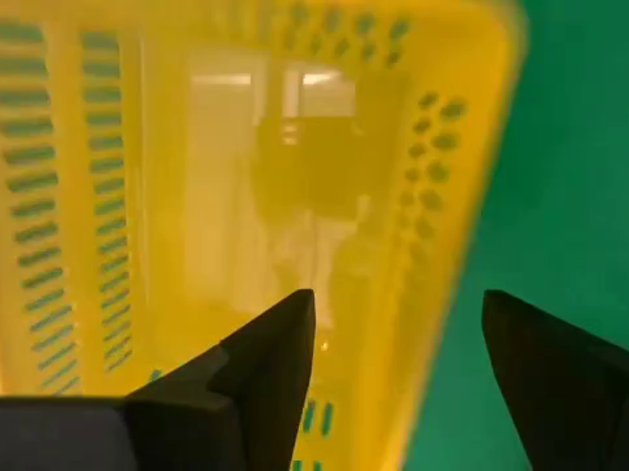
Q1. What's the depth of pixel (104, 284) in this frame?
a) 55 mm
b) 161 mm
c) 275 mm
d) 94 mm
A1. b

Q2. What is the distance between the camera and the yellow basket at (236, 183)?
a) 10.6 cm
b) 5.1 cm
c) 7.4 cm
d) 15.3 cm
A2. d

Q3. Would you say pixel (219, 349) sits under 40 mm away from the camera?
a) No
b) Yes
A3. a

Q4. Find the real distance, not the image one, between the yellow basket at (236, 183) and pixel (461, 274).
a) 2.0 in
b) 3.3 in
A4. b

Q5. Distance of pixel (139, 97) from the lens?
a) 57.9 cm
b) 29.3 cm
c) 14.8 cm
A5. c

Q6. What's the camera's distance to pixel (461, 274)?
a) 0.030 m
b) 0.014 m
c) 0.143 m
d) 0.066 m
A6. c

